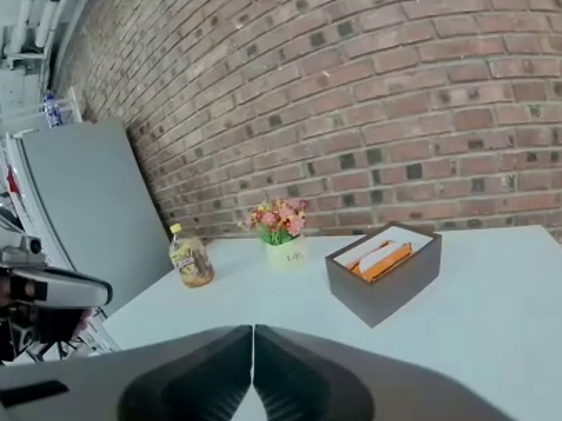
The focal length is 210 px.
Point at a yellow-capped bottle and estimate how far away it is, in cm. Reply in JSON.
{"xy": [191, 260], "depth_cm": 59.5}
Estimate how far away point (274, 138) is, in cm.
64.9
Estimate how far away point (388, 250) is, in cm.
37.3
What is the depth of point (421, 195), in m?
0.496
